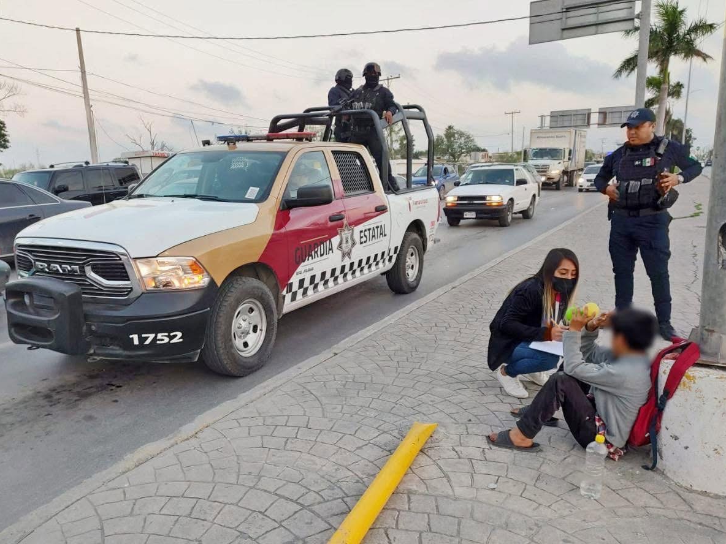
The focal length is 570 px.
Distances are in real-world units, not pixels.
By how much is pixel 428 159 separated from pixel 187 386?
541cm

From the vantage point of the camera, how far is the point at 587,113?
44449 millimetres

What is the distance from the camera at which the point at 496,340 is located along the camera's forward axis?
4141 mm

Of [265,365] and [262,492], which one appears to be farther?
[265,365]

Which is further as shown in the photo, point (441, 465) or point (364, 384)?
point (364, 384)

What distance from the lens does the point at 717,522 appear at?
2669mm

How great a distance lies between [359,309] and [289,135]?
7.37 ft

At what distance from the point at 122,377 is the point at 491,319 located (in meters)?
3.75

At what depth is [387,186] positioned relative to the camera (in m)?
7.22

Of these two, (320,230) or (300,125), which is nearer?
(320,230)

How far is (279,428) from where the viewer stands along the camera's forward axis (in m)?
3.65

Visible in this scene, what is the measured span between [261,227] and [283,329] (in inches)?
67.6

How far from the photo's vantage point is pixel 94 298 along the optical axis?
409cm

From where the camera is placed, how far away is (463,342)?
5.37m

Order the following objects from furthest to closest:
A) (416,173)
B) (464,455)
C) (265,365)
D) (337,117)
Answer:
(416,173) → (337,117) → (265,365) → (464,455)

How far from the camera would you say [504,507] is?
9.20 feet

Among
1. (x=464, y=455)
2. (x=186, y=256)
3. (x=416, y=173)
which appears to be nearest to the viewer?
(x=464, y=455)

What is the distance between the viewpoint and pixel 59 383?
4618mm

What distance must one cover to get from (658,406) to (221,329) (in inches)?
116

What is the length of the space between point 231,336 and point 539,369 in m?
2.32

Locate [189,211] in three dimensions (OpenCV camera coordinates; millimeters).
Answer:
(-1403, -493, 4623)

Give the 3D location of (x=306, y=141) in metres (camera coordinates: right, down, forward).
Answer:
(-0.59, -1.38, 6.07)

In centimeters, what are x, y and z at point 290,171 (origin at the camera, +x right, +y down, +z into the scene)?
(-67, -93, 531)
